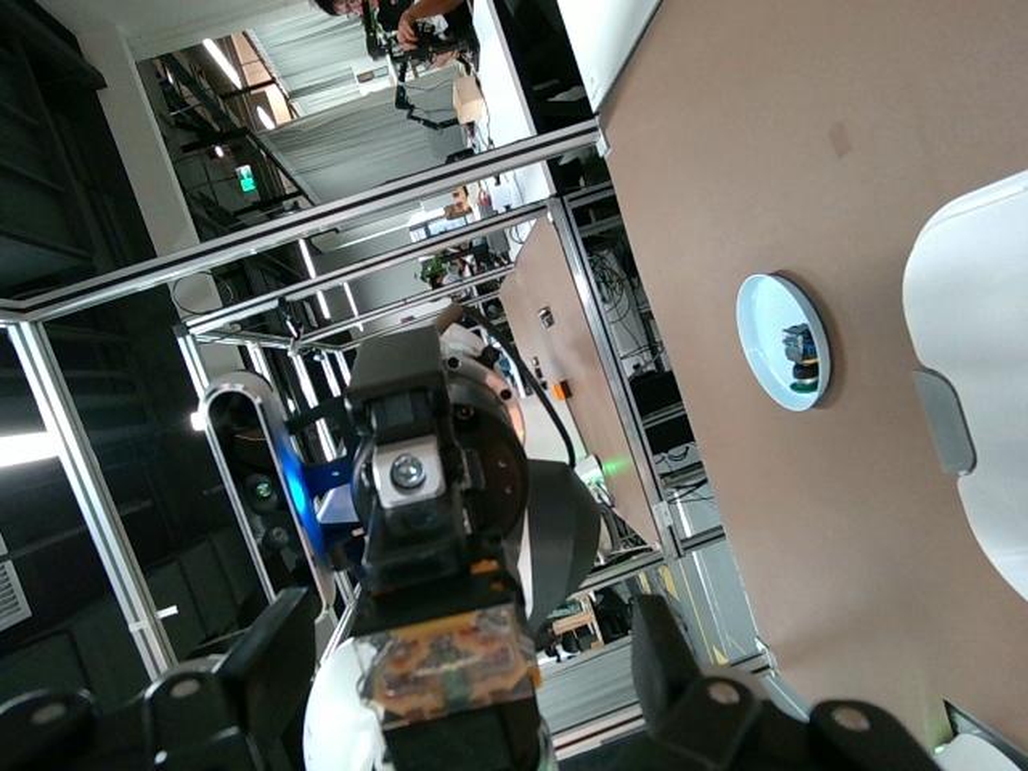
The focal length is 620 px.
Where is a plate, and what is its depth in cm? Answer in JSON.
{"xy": [773, 304], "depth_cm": 78.7}
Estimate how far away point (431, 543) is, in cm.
15.2
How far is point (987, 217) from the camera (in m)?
0.292
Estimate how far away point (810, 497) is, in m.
0.899
